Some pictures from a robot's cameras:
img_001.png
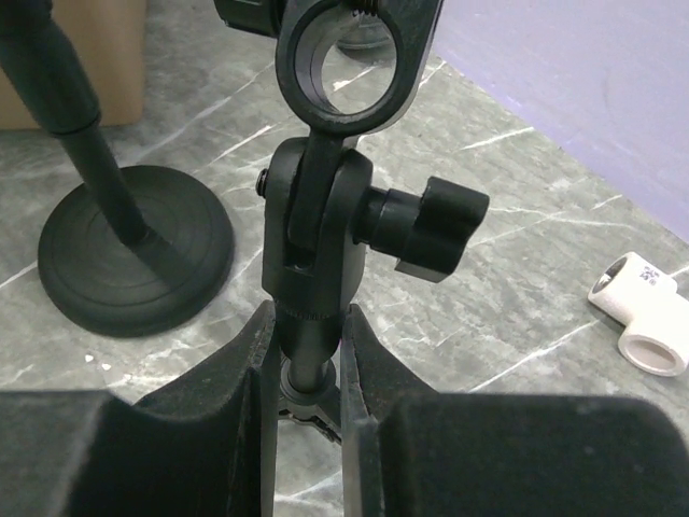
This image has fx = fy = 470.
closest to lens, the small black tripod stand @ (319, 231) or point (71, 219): The small black tripod stand @ (319, 231)
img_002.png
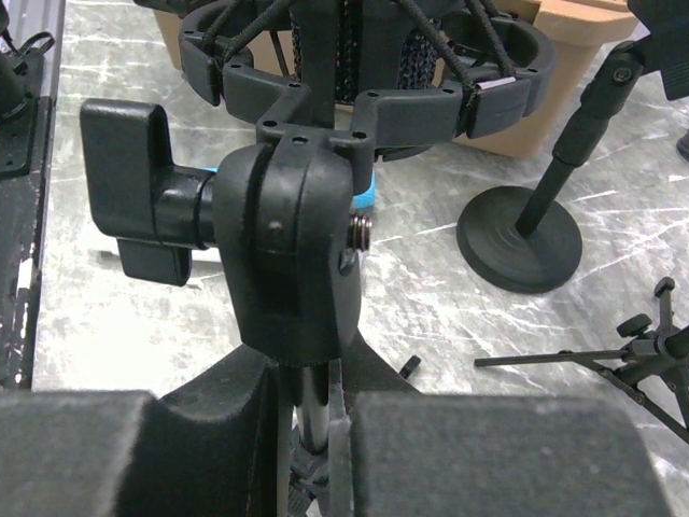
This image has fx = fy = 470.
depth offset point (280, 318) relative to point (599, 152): -41.8 cm
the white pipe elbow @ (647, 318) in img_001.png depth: 26.6 cm
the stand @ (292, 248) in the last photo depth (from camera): 6.9 cm
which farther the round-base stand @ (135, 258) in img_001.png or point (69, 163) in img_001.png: Point (69, 163) in img_001.png
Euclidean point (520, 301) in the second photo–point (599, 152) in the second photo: 21.6 cm
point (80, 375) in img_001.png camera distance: 24.1 cm
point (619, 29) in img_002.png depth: 32.9 cm
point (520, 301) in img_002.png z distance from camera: 40.0 cm
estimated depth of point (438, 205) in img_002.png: 45.2 cm
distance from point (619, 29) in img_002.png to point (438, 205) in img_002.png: 19.4 cm
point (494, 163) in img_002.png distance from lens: 48.3 cm
